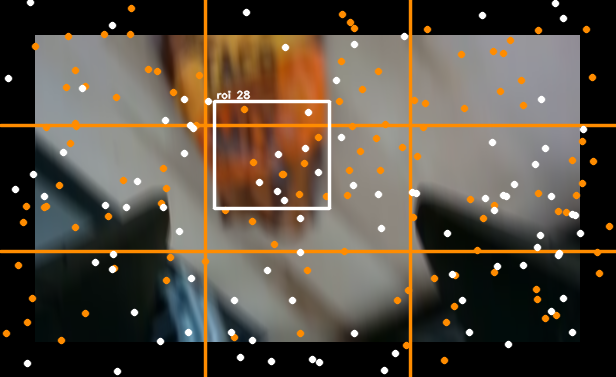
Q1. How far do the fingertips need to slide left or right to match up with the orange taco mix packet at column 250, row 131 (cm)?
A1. left 1.7

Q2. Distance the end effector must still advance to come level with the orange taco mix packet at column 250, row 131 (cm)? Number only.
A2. 6.6

